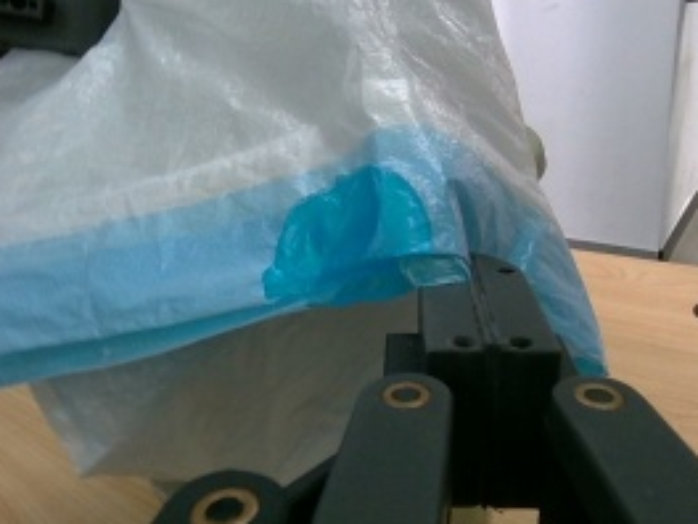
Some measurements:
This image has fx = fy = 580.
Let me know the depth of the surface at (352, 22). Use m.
0.141 m from the camera.

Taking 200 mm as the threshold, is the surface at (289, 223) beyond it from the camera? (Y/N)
N

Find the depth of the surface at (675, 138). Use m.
Somewhere near 1.700 m.

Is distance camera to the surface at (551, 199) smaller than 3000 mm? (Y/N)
Y

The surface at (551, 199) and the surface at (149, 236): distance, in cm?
193.2 cm or so.

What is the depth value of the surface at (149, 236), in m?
0.135 m.

